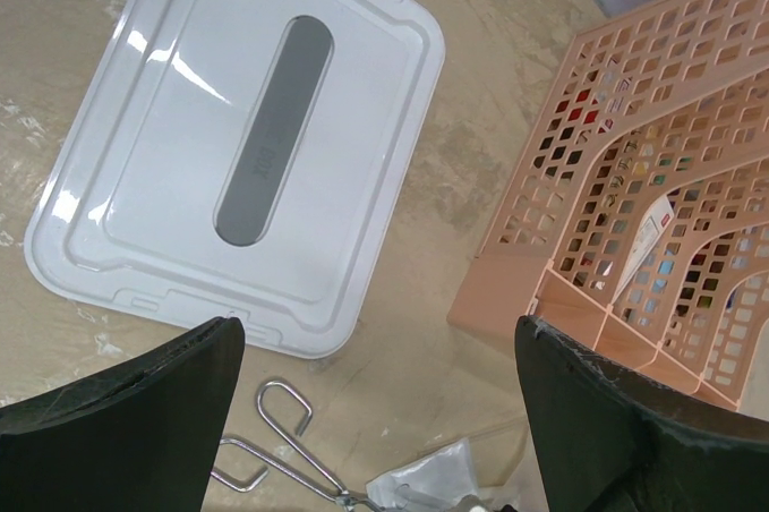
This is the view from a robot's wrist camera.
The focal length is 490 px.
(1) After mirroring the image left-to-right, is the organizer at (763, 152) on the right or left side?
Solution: left
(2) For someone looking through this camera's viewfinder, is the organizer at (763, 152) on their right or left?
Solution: right
